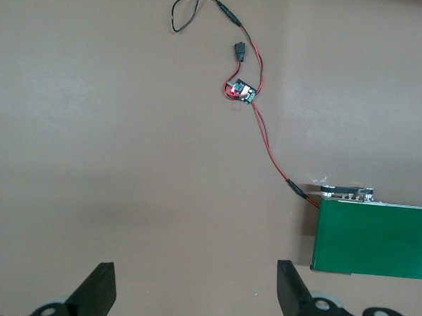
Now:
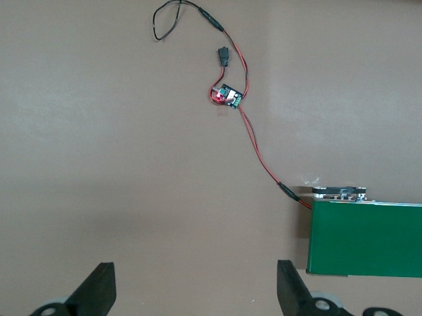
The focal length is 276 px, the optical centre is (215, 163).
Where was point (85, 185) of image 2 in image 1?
[96, 172]
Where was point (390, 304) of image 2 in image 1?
[391, 304]
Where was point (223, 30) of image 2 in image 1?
[240, 25]
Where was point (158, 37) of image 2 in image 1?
[176, 29]
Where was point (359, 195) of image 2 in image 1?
[367, 195]
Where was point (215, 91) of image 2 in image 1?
[230, 86]
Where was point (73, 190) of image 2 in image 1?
[83, 177]
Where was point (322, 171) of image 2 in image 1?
[331, 170]
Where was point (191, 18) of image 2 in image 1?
[209, 11]
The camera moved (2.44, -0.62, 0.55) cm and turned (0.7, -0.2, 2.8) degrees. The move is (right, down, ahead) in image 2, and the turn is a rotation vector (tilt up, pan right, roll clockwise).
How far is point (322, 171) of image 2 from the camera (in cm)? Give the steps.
Same point in image 1: (331, 170)
Lens distortion: small
Corrected for the turn = (331, 170) rotated by (-0.7, 0.2, -2.8) degrees = (332, 168)
Disparity in x = 332 - 322 = 10 px
Pixels from centre = 332 - 215 = 117 px
Depth = (focal length * move right - pixels from centre * move ahead) / disparity = (276 * 2.44 - 117 * 0.55) / 10 = (673.44 - 64.35) / 10 = 609.09 / 10 = 60.9 cm
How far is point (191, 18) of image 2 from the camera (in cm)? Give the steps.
Same point in image 1: (209, 11)
Lens distortion: small
Corrected for the turn = (209, 11) rotated by (-0.7, 0.2, -2.8) degrees = (203, 16)
Disparity in x = 203 - 191 = 12 px
Pixels from centre = 203 - 215 = -12 px
Depth = (focal length * move right - pixels from centre * move ahead) / disparity = (276 * 2.44 - (-12) * 0.55) / 12 = (673.44 - (-6.6)) / 12 = 680.04 / 12 = 56.7 cm
